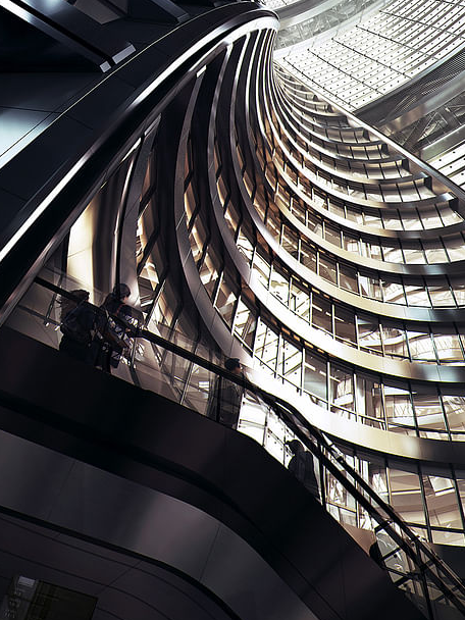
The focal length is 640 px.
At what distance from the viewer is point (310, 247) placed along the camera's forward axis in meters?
27.4

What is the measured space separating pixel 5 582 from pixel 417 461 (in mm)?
16890

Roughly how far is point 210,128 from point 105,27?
7454mm

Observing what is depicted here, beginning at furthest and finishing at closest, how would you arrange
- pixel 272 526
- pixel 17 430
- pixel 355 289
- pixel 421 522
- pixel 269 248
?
pixel 355 289 → pixel 269 248 → pixel 421 522 → pixel 272 526 → pixel 17 430

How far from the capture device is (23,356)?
5.69m

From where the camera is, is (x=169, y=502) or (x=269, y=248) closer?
(x=169, y=502)

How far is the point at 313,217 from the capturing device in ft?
98.7

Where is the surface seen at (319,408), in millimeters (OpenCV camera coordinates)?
(2737, 3054, 20181)

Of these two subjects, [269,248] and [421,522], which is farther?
[269,248]

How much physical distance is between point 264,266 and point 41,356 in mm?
17257

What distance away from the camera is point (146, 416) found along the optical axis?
6166mm

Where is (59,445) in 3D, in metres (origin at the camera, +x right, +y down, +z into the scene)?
(-1.50, 1.16, 5.74)

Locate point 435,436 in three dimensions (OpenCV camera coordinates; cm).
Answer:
(691, 429, 2180)

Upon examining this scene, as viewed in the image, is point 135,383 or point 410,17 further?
point 410,17

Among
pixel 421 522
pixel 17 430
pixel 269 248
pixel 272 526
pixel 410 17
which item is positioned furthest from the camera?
pixel 410 17

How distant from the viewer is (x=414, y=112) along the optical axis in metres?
55.0

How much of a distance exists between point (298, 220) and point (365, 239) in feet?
16.7

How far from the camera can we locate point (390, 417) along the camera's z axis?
72.9 ft

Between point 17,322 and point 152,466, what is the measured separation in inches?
71.9

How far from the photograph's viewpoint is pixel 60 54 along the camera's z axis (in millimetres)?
7053

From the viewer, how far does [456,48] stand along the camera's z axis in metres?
57.3

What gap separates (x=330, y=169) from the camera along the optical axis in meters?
36.6

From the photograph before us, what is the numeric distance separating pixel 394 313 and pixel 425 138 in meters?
33.8
